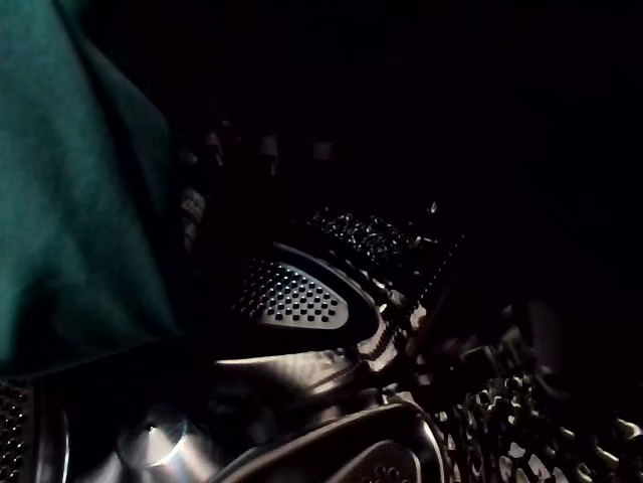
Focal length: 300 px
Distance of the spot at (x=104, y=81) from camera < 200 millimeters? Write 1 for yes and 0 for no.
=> 1
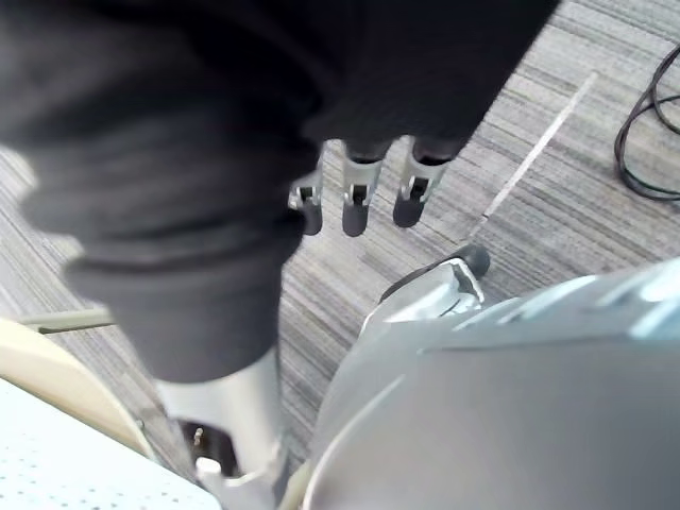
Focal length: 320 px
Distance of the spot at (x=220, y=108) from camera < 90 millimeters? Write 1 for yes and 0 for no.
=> 1
